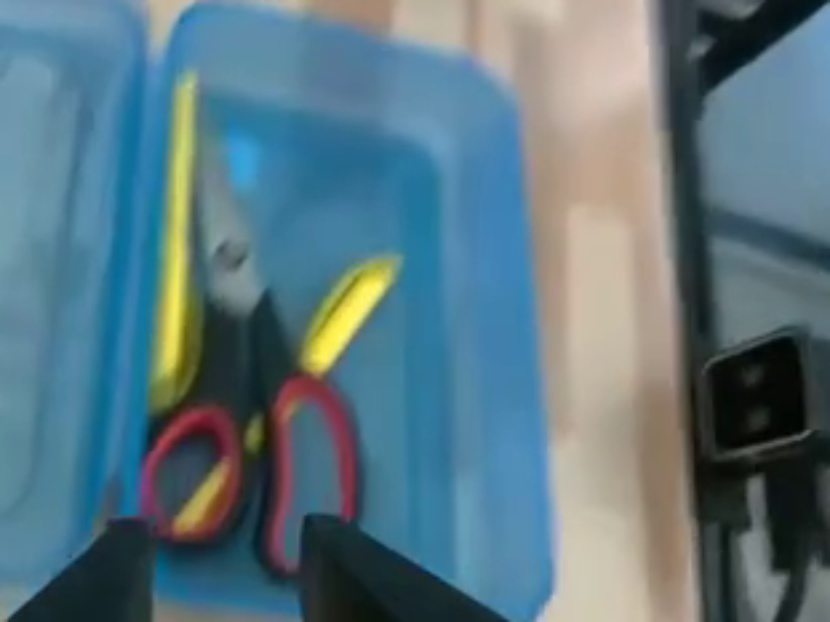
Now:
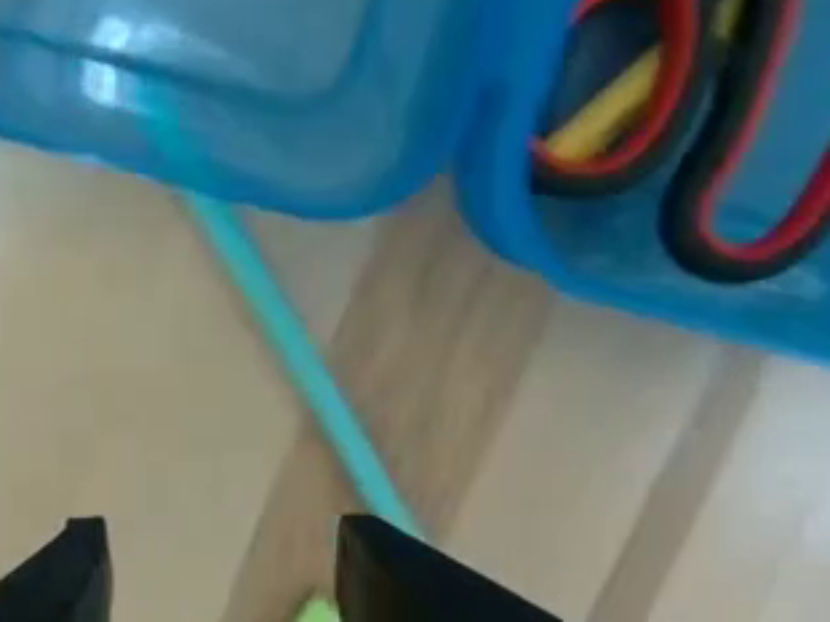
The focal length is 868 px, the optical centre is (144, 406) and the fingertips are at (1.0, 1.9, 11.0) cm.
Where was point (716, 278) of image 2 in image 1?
[292, 583]
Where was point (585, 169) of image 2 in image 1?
[199, 533]
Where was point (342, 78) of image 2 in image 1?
[22, 497]
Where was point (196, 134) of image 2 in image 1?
out of view
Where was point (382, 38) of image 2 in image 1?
[44, 469]
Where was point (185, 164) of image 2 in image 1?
out of view
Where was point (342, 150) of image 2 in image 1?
[29, 540]
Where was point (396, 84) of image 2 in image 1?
[59, 495]
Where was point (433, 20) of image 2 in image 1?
[76, 456]
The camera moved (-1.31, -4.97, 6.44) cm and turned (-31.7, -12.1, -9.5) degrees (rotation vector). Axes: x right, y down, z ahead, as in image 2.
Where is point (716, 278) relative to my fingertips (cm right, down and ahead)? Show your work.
Match in image 1: (292, 583)
Lens distortion: small
Corrected for the turn = (292, 583) rotated by (31.7, 12.1, 9.5) degrees = (512, 126)
Shift in x = 512 − 716 = -204 px
Pixels from centre = 512 − 144 = 368 px
Depth = (focal length × move right − pixels from centre × move ahead) ÷ shift = (868 × (-1.31) − 368 × 6.44) ÷ (-204) = (-1137.08 − 2369.92) ÷ (-204) = -3507 ÷ (-204) = 17.2 cm
Right of the camera ≈ 11.5 cm
Down from the camera ≈ -2.6 cm
Offset = (right, down, depth) − fingertips = (11.5, -2.6, 17.2) − (1.0, 1.9, 11.0) = (10.5, -4.5, 6.2) cm
Between the fingers? no
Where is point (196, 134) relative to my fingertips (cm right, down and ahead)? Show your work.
Match in image 1: out of view, so can't triangulate
Depth ≈ 17.6 cm
Right of the camera = (x − centre x) × depth ÷ focal length = (196 − 144) × 17.6 ÷ 868 = 1.1 cm
Down from the camera = (y − centre y) × depth ÷ focal length = (134 − 406) × 17.6 ÷ 868 = -5.5 cm
Offset = (right, down, depth) − fingertips = (1.1, -5.5, 17.6) − (1.0, 1.9, 11.0) = (0.1, -7.4, 6.6) cm
Between the fingers? no
